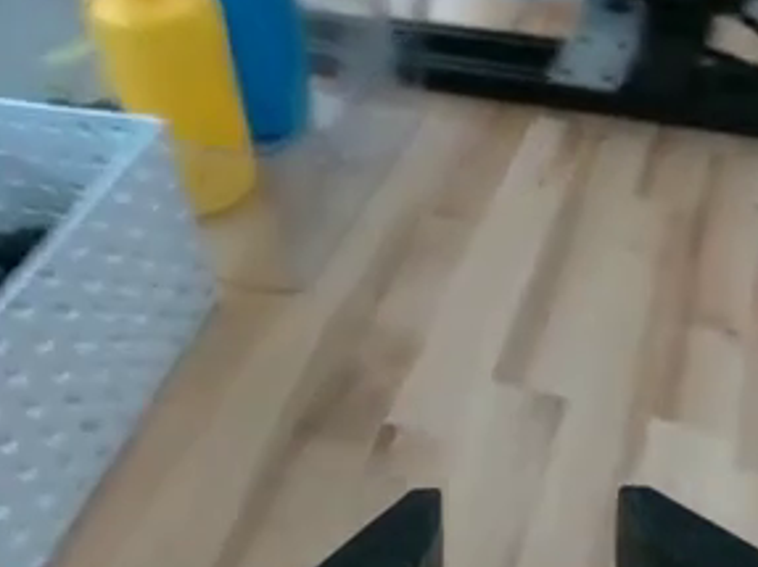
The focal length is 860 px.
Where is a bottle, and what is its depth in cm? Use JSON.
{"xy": [151, 9], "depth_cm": 47.4}
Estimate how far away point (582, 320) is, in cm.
49.6
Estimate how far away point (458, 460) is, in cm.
43.1
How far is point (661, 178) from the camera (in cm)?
58.8
